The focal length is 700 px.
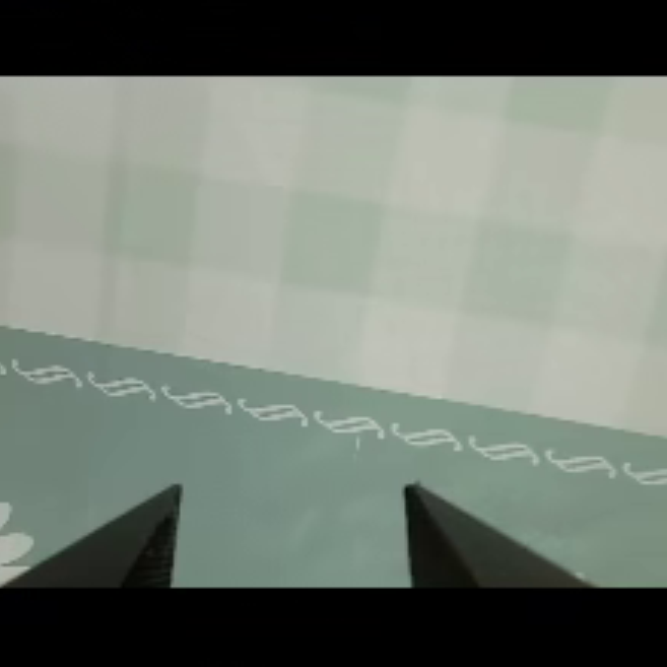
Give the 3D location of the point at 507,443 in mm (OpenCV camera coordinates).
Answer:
(78, 50, 320)

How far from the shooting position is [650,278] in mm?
308

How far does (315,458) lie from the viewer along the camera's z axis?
0.321 meters

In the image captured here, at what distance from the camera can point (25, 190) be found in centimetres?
29.9

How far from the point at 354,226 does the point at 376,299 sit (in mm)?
33

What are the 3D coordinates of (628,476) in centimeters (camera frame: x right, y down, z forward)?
(13.3, 6.5, 32.3)

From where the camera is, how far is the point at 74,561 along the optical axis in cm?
13.6

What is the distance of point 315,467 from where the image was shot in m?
0.322

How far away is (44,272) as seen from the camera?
305mm

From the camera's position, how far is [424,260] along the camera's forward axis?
12.04 inches

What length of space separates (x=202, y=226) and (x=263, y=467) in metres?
0.113

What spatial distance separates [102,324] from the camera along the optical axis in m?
0.310

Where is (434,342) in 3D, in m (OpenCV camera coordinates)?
(0.044, 0.004, 0.312)

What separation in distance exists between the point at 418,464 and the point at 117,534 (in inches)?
7.60

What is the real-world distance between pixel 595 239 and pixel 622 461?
10.1 cm

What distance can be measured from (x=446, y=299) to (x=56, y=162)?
178 mm

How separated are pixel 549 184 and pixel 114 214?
18.5 centimetres

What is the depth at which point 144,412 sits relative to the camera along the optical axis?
0.314 m
